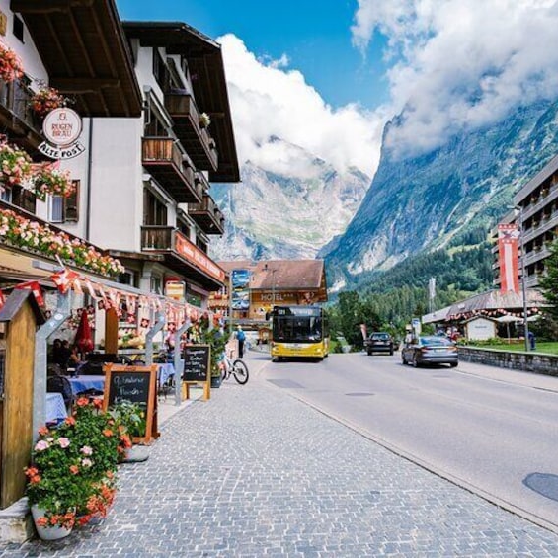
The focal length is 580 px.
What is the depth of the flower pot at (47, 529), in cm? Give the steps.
Edges: (30, 506), (70, 534)
Physical size ≈ 40.3 cm
Apparent size = √((70 - 30)² + (534 - 506)²) = 49 px
Depth = focal length · physical size / apparent size = 580 · 40.3 / 49 = 477.0 cm
